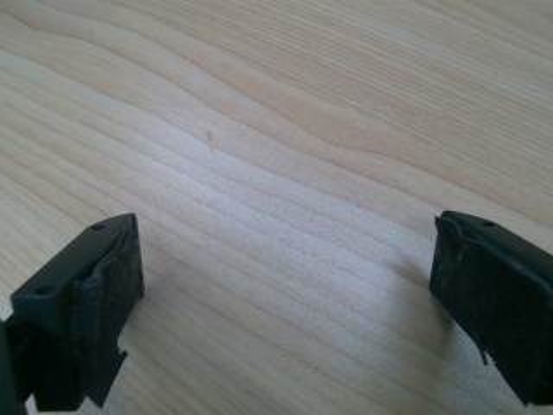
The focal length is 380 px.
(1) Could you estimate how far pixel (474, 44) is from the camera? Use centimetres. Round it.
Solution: ~16 centimetres
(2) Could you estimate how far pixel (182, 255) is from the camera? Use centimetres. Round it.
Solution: ~11 centimetres
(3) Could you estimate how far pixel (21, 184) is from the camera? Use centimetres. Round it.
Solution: ~11 centimetres
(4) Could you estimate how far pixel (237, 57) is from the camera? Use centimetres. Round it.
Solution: ~15 centimetres
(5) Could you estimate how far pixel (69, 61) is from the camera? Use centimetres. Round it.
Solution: ~14 centimetres
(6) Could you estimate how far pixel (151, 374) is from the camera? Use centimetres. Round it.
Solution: ~9 centimetres
